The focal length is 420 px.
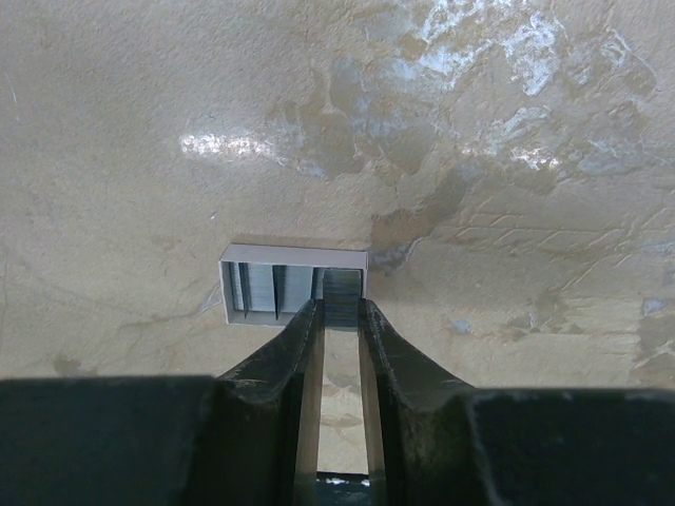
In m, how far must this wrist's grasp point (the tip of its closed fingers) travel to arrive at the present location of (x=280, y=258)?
0.03

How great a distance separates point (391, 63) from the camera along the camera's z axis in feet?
0.41

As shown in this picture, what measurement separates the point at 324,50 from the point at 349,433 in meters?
0.18

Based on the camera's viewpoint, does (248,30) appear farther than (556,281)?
No

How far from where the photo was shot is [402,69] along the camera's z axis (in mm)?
127

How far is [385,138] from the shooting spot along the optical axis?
13.8 centimetres

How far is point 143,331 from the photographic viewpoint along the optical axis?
18.5 centimetres

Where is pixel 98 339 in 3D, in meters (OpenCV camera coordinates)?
(-0.114, 0.037, 0.189)

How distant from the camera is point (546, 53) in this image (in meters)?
0.12

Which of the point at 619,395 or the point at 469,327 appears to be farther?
the point at 469,327

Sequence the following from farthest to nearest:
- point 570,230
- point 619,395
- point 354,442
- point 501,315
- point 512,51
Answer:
1. point 354,442
2. point 501,315
3. point 570,230
4. point 512,51
5. point 619,395

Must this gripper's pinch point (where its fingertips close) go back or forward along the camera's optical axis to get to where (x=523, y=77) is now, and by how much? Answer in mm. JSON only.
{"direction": "back", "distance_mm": 23}

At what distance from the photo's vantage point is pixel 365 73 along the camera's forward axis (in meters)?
0.13

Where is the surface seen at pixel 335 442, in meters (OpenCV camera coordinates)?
(-0.005, 0.096, 0.218)

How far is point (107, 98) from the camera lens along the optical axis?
135 millimetres

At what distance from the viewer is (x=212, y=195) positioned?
0.15m

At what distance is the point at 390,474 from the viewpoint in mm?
63

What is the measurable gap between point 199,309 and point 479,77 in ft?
0.46

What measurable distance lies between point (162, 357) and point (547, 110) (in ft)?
0.61

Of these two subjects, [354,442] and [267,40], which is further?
[354,442]

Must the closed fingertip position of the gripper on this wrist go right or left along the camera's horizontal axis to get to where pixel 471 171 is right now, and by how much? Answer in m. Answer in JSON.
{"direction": "right", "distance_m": 0.045}

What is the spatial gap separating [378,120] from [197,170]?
6.5 centimetres

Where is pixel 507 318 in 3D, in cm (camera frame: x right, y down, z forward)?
(6.7, 2.5, 17.2)

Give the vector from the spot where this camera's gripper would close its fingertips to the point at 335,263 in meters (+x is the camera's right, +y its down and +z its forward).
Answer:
(-0.002, -0.017, 0.004)

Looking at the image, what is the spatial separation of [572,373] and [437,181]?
0.11 metres

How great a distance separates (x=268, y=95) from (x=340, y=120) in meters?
0.02

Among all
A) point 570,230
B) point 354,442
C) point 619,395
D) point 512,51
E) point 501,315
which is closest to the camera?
point 619,395
